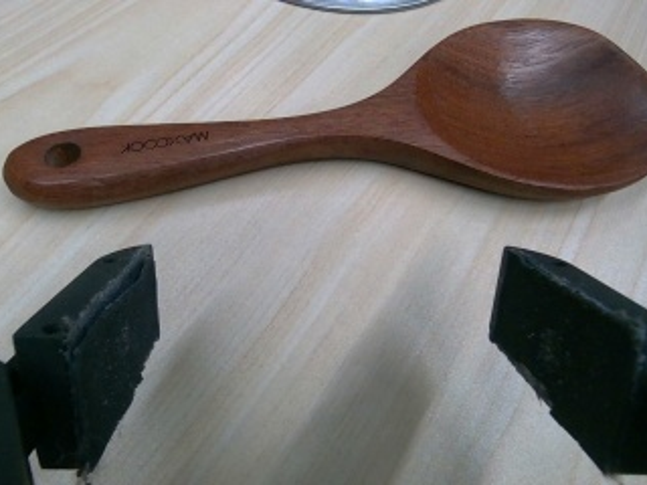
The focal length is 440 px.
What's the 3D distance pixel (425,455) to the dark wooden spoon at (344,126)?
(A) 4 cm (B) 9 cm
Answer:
(B)
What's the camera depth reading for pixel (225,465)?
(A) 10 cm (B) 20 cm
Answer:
(A)
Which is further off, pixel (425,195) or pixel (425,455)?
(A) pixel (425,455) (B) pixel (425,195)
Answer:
(B)
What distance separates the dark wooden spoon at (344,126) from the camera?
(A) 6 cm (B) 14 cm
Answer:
(B)
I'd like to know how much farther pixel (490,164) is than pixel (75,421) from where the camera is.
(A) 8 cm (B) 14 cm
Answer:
(A)
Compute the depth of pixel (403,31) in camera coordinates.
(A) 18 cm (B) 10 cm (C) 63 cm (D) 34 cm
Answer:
(A)
